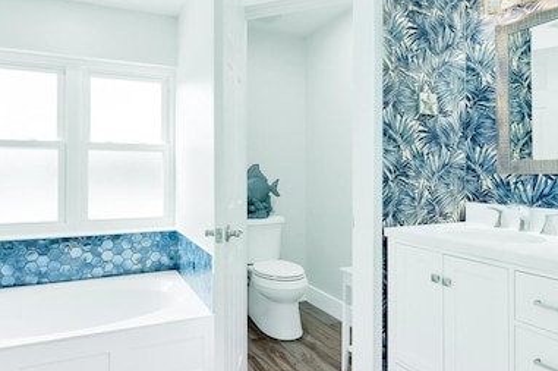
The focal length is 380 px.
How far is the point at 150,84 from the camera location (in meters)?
2.87

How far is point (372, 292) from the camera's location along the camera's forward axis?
1901mm

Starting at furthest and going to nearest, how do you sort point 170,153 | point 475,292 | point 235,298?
point 170,153 > point 235,298 > point 475,292

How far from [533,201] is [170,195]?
2.28 meters

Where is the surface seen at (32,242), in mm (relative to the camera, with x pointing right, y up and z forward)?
(-1638, -371, 2479)

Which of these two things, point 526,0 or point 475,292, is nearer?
point 475,292

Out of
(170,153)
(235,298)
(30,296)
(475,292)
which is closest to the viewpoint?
(475,292)

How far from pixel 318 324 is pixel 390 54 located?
2083 mm

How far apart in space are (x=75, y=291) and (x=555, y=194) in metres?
2.71

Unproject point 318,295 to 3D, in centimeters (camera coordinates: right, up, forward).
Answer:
(32, -93, 340)

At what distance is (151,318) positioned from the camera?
6.84ft

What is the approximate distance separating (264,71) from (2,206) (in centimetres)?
230

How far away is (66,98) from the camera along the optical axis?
2.59 m

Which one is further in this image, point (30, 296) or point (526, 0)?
point (30, 296)

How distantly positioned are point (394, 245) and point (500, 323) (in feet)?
1.70

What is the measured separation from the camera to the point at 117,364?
197 centimetres

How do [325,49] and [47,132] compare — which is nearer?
[47,132]

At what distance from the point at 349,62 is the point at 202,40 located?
128 centimetres

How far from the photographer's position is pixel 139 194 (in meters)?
2.88

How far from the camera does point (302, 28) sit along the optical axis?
11.1ft

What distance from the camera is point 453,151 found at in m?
2.08

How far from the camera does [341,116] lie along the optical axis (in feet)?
10.3

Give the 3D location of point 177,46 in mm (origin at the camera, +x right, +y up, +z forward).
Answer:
(-774, 1061, 2794)
